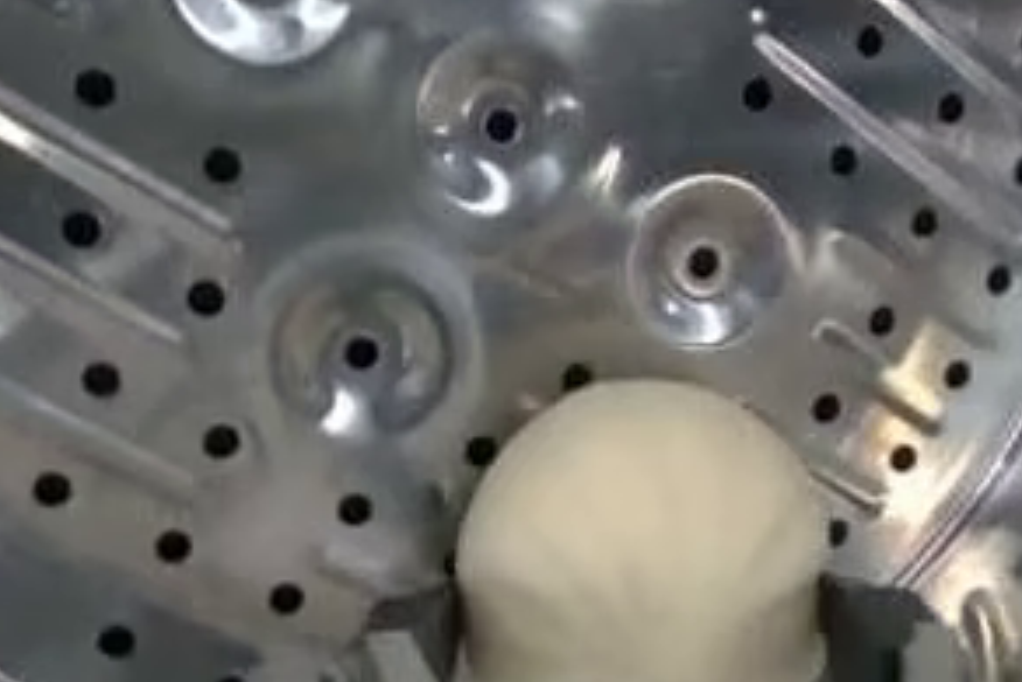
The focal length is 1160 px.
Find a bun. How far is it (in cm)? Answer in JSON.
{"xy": [638, 540], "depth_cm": 22.7}
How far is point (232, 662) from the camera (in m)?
0.247
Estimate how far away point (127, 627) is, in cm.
22.7
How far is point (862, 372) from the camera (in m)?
0.246
